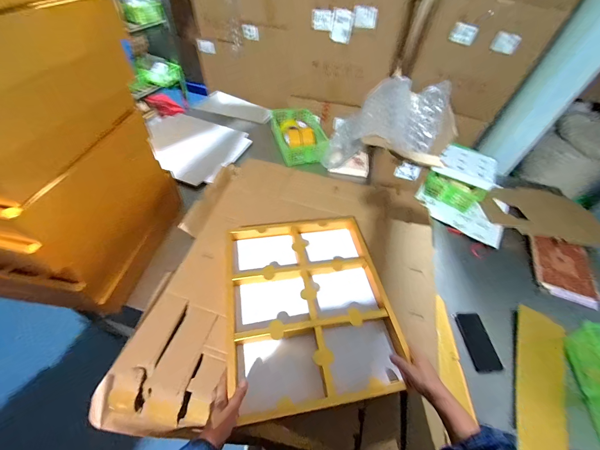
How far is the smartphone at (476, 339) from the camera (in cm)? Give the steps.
Edges: (464, 313), (491, 372)
Actual span across the view ≈ 19.0 cm
Apparent span = √((491 − 464)² + (372 − 313)²) = 65 px
Focal length ≈ 260 px
Depth = focal length × actual span / apparent span = 260 × 19.0 / 65 = 76.0 cm
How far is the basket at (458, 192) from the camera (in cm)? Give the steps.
Edges: (425, 180), (481, 200)
Actual span across the view ≈ 25.9 cm
Apparent span = √((481 − 425)² + (200 − 180)²) = 59 px
Depth = focal length × actual span / apparent span = 260 × 25.9 / 59 = 114.1 cm
